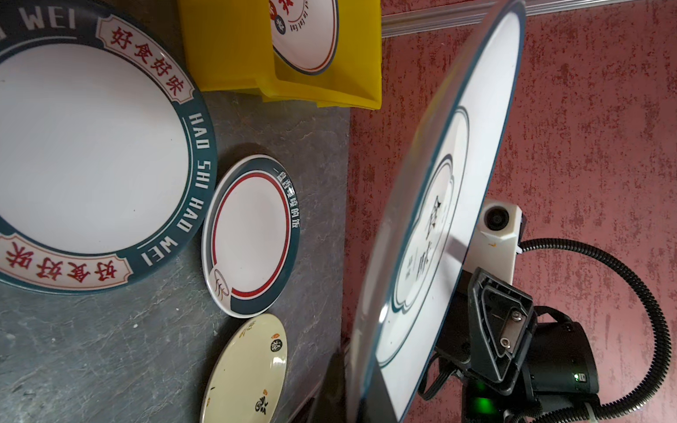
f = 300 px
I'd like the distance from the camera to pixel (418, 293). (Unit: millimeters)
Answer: The distance between the lens and pixel (418, 293) is 152mm.
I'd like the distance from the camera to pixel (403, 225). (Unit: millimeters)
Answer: The distance between the lens and pixel (403, 225) is 74mm.
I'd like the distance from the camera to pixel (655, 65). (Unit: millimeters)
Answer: The distance between the lens and pixel (655, 65) is 527mm.
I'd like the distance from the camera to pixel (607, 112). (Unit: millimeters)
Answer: The distance between the lens and pixel (607, 112) is 557mm.
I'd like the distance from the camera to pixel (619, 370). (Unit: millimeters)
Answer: The distance between the lens and pixel (619, 370) is 561mm.
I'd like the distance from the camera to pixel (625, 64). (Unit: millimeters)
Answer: The distance between the lens and pixel (625, 64) is 544mm.
